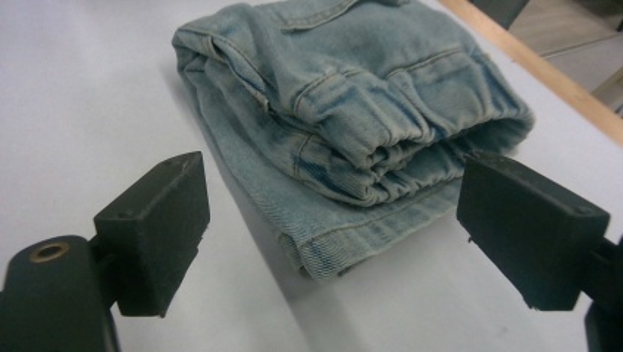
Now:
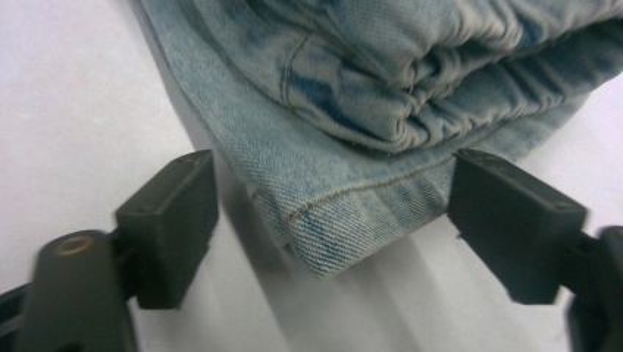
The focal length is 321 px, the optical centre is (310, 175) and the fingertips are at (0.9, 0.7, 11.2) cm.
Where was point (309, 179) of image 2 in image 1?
[313, 224]
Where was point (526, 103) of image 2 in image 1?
[457, 169]
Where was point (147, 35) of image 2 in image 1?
[207, 140]
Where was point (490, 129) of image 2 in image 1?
[438, 187]
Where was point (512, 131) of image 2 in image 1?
[453, 187]
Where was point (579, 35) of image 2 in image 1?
[486, 125]
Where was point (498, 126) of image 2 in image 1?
[443, 184]
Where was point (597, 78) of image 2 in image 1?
[501, 151]
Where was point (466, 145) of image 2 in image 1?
[421, 197]
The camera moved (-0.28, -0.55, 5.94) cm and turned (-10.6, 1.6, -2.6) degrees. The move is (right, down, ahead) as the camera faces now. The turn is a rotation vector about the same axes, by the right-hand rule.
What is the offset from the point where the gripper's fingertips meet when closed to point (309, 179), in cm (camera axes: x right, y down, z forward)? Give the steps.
In image 1: (313, 224)
Lens distortion: small
With the camera's turn undone = (313, 224) rotated by (10.6, -1.6, 2.6) degrees = (303, 164)
Disparity in y = 164 - 179 = -15 px
Pixels from centre = 164 - 175 = -11 px
Depth = (focal length × move down - pixels from centre × move ahead) / disparity = (321 × (-0.55) - (-11) × 5.94) / (-15) = (-176.55 - (-65.34)) / (-15) = -111.21 / (-15) = 7.4 cm
Right of the camera = (x - centre x) × depth / focal length = (309 - 310) × 7.4 / 321 = 0.0 cm
Down from the camera = (y - centre y) × depth / focal length = (179 - 175) × 7.4 / 321 = 0.1 cm
From the fingertips = (right, down, depth) - fingertips = (0.0, 0.1, 7.4) - (0.9, 0.7, 11.2) = (-0.9, -0.6, -3.8) cm
Between the fingers? maybe
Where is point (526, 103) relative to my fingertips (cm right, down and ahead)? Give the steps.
In image 1: (457, 169)
Lens distortion: small
With the camera's turn undone = (457, 169) rotated by (10.6, -1.6, 2.6) degrees = (450, 116)
Disparity in x = 450 - 526 = -76 px
Pixels from centre = 450 - 310 = 140 px
Depth = (focal length × move right - pixels from centre × move ahead) / disparity = (321 × (-0.28) - 140 × 5.94) / (-76) = (-89.88 - 831.6) / (-76) = -921.48 / (-76) = 12.1 cm
Right of the camera = (x - centre x) × depth / focal length = (526 - 310) × 12.1 / 321 = 8.1 cm
Down from the camera = (y - centre y) × depth / focal length = (103 - 175) × 12.1 / 321 = -2.7 cm
From the fingertips = (right, down, depth) - fingertips = (8.1, -2.7, 12.1) - (0.9, 0.7, 11.2) = (7.2, -3.4, 0.9) cm
Between the fingers? no
